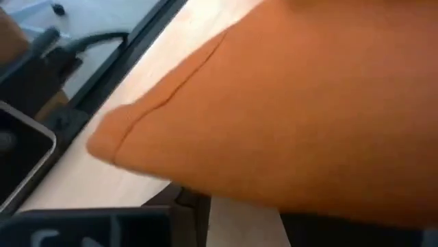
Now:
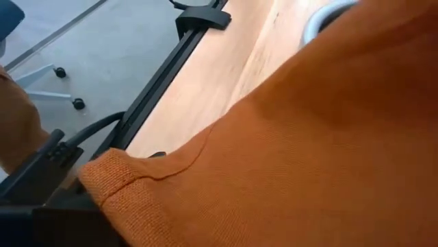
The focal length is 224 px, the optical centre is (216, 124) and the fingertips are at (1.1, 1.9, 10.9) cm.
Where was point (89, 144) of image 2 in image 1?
[92, 55]
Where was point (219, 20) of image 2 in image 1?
out of view
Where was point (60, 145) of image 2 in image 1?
[56, 49]
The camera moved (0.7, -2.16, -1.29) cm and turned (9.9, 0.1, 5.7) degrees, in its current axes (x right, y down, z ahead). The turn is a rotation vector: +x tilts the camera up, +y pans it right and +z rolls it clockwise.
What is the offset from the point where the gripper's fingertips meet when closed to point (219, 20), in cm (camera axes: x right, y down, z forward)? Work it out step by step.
In image 1: out of view, so can't triangulate
Depth: about 24.8 cm
Right of the camera = (x - centre x) * depth / focal length = (219 - 216) * 24.8 / 224 = 0.3 cm
Down from the camera = (y - centre y) * depth / focal length = (20 - 124) * 24.8 / 224 = -11.5 cm
From the fingertips = (right, down, depth) - fingertips = (0.3, -11.5, 24.8) - (1.1, 1.9, 10.9) = (-0.8, -13.4, 13.9) cm
Between the fingers? no
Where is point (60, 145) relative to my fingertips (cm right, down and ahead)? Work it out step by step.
In image 1: (56, 49)
Lens distortion: small
With the camera's turn undone = (56, 49) rotated by (-9.9, -0.1, -5.7) degrees = (57, 105)
Parallax in y = 105 - 145 = -40 px
Pixels from centre = 105 - 124 = -19 px
Depth = (focal length * move down - pixels from centre * move ahead) / parallax = (224 * (-2.16) - (-19) * (-1.29)) / (-40) = (-483.84 - 24.51) / (-40) = -508.35 / (-40) = 12.7 cm
Right of the camera: about -9.0 cm
Down from the camera: about 1.2 cm
From the fingertips = (right, down, depth) - fingertips = (-9.0, 1.2, 12.7) - (1.1, 1.9, 10.9) = (-10.1, -0.7, 1.8) cm
Between the fingers? no
